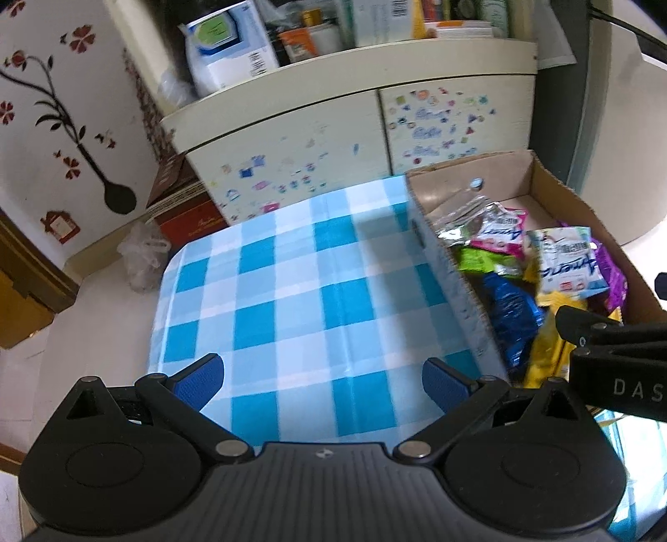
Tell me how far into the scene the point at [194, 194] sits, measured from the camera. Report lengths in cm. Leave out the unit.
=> 60
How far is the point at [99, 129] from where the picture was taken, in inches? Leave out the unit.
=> 26
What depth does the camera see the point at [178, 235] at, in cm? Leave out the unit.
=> 67
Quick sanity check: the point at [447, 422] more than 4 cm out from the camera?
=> Yep.
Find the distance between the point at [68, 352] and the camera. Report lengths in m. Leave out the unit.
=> 0.84
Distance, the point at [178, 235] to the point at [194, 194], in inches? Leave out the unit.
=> 5
